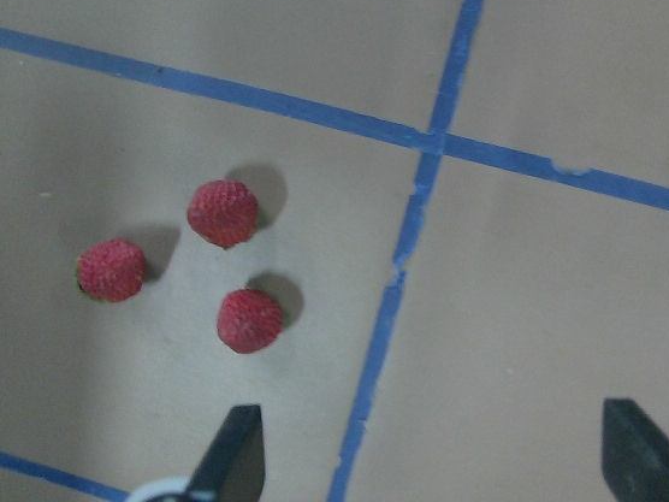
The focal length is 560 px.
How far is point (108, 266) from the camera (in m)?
0.262
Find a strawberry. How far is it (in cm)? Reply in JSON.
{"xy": [111, 270], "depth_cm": 26.2}
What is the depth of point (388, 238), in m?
0.271
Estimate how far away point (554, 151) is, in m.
0.255
